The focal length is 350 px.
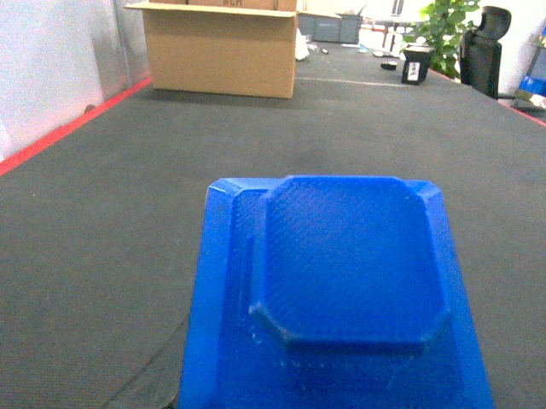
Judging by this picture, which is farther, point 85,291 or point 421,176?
point 421,176

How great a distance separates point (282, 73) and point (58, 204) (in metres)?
0.777

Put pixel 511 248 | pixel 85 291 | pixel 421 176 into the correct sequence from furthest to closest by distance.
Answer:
1. pixel 421 176
2. pixel 511 248
3. pixel 85 291

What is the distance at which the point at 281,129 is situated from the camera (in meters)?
0.864

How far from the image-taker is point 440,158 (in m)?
0.766

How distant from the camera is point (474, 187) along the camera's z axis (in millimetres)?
648

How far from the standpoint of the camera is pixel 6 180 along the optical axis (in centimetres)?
57.5

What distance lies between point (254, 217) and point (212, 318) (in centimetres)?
2.3

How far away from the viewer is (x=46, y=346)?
31.8cm

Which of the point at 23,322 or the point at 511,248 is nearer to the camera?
the point at 23,322

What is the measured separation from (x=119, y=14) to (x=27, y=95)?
507 millimetres

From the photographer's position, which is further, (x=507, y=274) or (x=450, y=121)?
(x=450, y=121)

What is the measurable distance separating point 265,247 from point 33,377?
332mm

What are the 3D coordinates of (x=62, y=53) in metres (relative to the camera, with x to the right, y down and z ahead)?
(-0.514, -0.380, 0.808)

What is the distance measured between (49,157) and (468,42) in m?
2.139

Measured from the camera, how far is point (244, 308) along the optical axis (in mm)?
71

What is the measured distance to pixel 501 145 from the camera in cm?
86.8

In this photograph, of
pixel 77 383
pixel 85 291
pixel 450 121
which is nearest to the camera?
pixel 77 383

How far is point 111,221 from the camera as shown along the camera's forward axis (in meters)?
0.488

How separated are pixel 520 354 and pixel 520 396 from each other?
49 mm

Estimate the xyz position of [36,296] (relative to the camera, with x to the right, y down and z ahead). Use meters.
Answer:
(-0.260, 0.089, 0.365)

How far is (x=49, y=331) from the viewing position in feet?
1.084

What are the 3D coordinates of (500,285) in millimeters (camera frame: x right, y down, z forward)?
(266, 87, 417)
